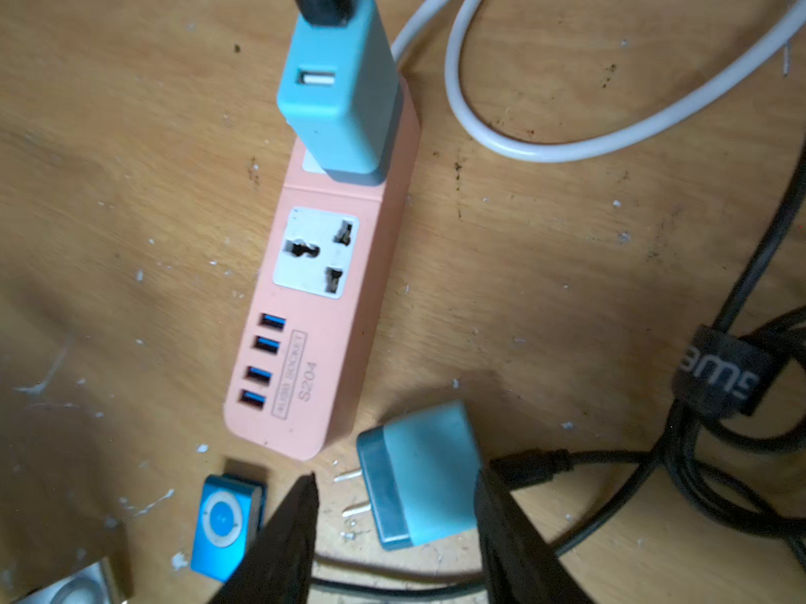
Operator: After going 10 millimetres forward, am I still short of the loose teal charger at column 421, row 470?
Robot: Yes
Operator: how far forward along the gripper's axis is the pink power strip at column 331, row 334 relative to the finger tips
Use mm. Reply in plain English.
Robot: Something like 54 millimetres.
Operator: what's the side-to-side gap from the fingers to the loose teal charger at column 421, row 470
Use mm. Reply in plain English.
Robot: It comes to 12 millimetres right.
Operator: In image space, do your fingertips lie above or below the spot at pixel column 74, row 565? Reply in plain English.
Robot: In the camera image, the fingertips are above the spot at pixel column 74, row 565.
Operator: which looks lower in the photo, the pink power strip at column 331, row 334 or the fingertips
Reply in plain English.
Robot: In the photo, the fingertips appear lower than the pink power strip at column 331, row 334.
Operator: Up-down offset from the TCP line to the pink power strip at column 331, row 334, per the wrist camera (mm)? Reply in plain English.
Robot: Looks like 15 millimetres up.
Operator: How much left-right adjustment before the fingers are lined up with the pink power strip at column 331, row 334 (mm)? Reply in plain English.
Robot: 23 millimetres left, roughly.
